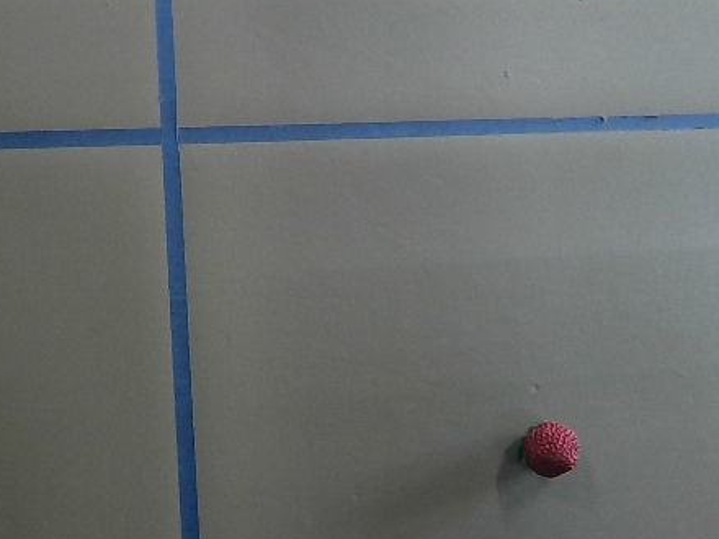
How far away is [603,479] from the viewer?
0.458 m

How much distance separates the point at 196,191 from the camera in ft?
1.408

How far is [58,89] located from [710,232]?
0.402 metres

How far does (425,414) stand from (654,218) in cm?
18.9

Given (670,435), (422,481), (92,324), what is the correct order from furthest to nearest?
(670,435) → (422,481) → (92,324)

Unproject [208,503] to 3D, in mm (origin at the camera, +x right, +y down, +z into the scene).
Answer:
(-83, 129, 413)

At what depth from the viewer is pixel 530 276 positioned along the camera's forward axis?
46.3 cm

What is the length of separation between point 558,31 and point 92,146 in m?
0.292

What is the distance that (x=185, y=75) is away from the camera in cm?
43.5

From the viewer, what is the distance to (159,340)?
0.417 meters

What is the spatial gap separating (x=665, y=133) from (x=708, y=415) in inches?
6.97

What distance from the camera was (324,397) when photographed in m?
0.431

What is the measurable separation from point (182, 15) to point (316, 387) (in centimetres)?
22.9

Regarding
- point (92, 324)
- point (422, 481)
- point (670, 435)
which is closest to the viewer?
point (92, 324)

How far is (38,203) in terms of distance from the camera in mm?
412

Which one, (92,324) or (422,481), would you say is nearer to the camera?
(92,324)

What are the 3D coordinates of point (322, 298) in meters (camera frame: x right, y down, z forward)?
(-0.021, 0.016, 0.437)

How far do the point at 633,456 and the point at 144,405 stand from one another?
0.945ft

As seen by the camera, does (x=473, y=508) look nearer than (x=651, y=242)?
Yes

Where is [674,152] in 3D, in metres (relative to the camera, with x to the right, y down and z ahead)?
(0.197, -0.073, 0.490)

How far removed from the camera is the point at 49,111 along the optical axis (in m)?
0.418

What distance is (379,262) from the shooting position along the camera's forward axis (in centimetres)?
44.6

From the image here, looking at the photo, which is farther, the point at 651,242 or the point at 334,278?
the point at 651,242
